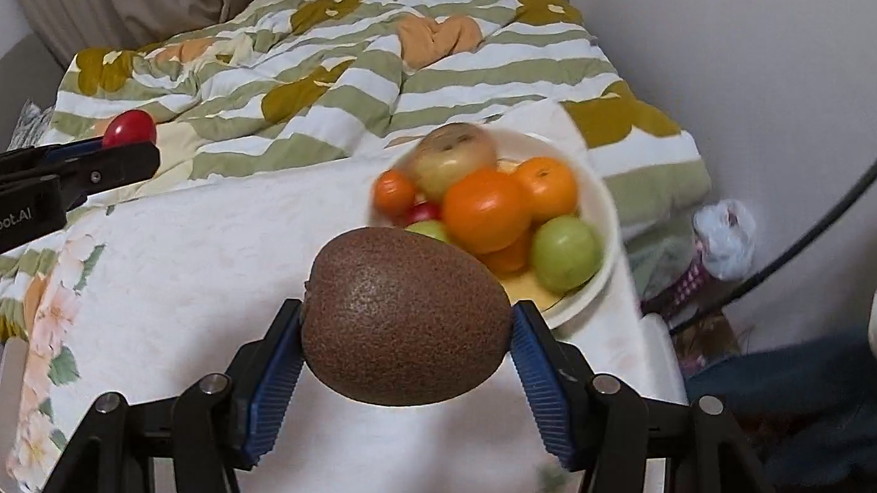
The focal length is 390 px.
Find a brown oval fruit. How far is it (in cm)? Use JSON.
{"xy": [407, 321], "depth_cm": 9.4}
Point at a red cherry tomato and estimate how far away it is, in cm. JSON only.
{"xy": [132, 126], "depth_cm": 14.8}
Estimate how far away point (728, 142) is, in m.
0.554
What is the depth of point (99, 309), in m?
0.308
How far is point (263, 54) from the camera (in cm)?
97.5
